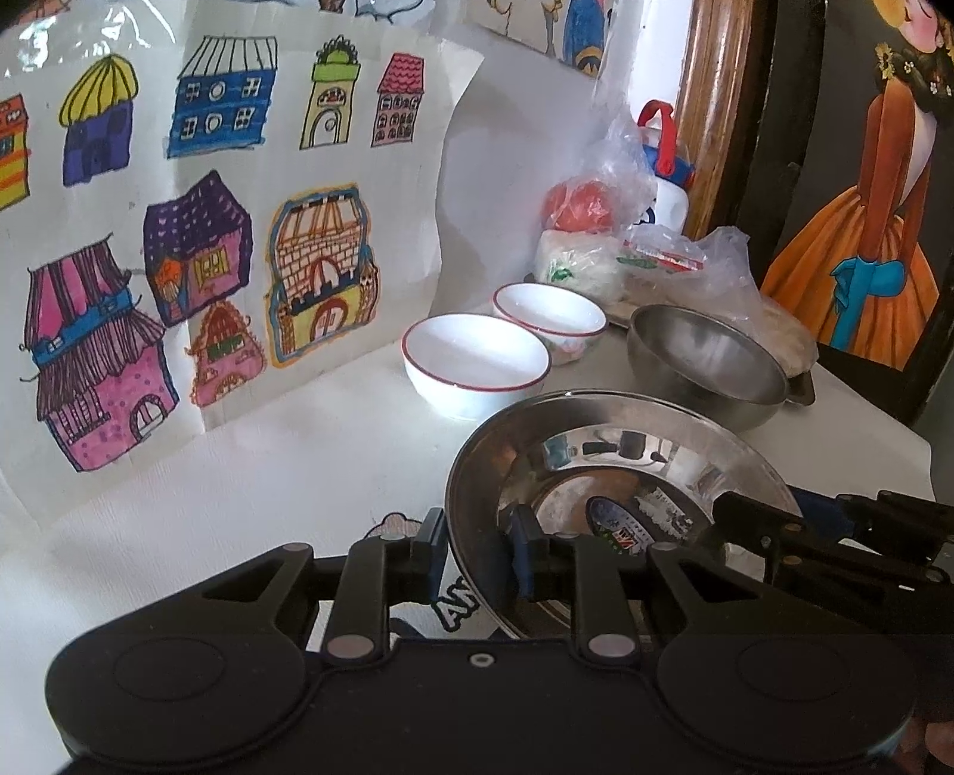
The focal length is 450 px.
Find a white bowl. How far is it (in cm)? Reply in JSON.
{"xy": [471, 367], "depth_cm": 29.5}
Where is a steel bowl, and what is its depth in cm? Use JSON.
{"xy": [690, 359], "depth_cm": 30.9}
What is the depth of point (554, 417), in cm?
21.5
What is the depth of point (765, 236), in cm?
64.2
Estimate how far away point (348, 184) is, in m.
0.233
